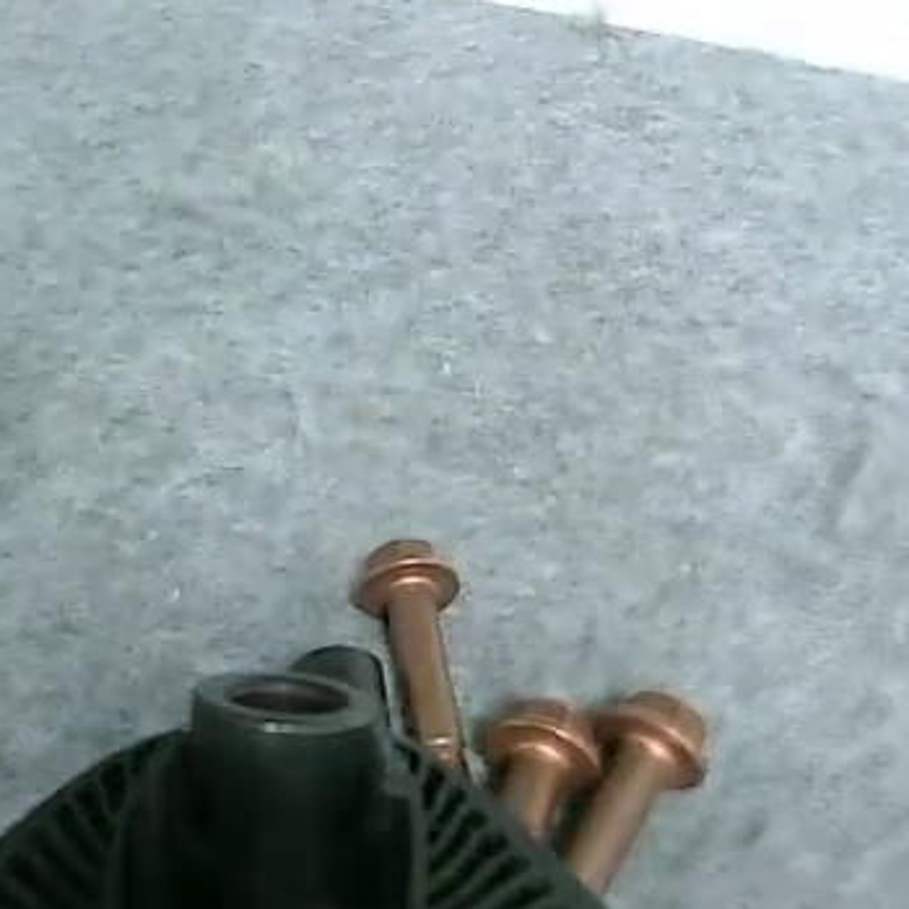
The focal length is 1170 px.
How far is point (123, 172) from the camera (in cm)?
37.2
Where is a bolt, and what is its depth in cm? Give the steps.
Position in the image: (655, 733)
Edge pixels: (571, 838), (686, 704)
Span in pixels = sqrt((686 - 571)**2 + (838 - 704)**2) = 177 px
Physical span ~ 3.1 cm
Depth = focal length * physical span / span in pixels = 1170 * 3.1 / 177 = 20.5 cm
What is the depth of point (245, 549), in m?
0.255
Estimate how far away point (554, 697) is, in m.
0.222
